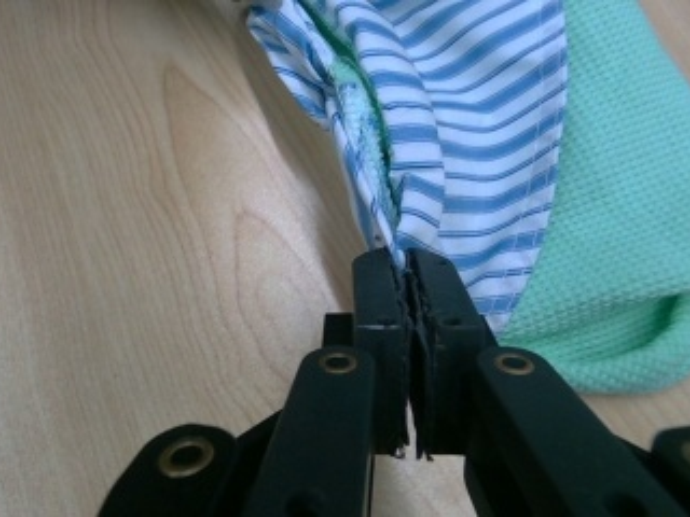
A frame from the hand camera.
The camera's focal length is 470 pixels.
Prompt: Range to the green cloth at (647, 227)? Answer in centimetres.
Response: 13.5 cm

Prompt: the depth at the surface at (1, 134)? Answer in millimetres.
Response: 137 mm

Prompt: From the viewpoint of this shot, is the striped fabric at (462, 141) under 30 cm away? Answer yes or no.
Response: yes

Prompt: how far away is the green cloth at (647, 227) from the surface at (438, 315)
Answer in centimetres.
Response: 9.4 cm

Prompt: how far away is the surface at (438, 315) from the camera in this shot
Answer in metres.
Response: 0.079 m

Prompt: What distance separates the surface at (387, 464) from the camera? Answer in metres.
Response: 0.118 m

